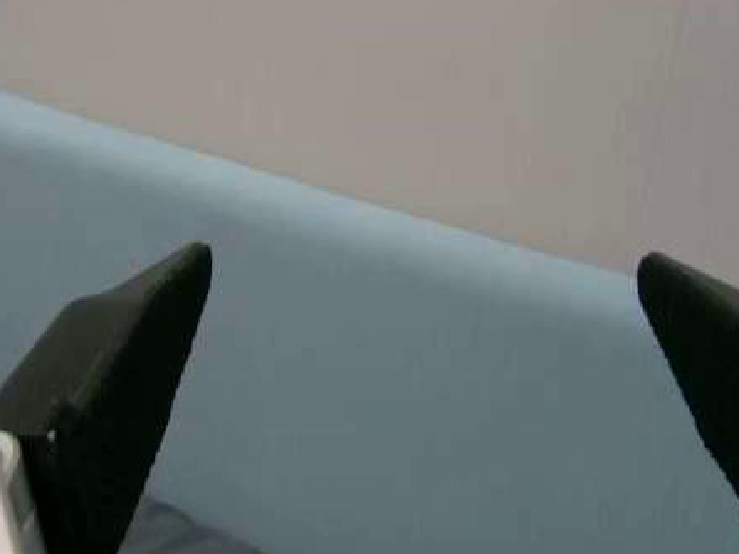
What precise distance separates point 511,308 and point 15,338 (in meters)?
0.448

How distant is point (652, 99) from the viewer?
0.687 m

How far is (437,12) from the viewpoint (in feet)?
2.416

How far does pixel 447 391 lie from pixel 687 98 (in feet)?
1.530

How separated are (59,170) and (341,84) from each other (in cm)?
40.8

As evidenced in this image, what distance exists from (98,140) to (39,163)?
53 mm

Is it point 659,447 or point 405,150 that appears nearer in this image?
point 659,447

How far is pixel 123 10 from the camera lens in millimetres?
843

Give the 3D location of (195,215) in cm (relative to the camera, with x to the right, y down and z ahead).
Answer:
(-14.2, -3.7, 44.5)

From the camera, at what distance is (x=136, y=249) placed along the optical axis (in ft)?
1.509

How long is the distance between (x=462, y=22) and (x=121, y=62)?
53.0 cm

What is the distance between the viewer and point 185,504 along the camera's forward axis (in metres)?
0.701

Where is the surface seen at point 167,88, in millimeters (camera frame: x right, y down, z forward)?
(-313, -219, 841)

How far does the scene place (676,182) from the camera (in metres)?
0.693

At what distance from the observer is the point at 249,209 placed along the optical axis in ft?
1.433

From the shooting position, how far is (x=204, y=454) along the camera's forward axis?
0.699m

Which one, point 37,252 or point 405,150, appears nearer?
point 37,252

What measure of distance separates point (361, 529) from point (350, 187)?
357mm

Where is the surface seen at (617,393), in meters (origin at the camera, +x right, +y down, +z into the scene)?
(0.186, 0.066, 0.404)

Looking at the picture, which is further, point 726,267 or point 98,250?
point 726,267

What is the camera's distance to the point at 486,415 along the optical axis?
0.462 m
